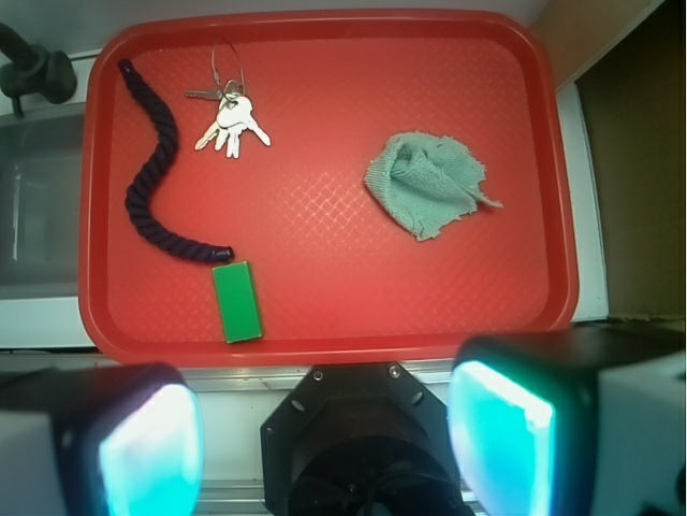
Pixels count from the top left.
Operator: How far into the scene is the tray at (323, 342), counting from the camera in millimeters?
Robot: Close to 294 mm.
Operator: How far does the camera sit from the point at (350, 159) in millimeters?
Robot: 311 mm, roughly.
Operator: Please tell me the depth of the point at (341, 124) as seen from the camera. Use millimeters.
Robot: Around 313 mm.
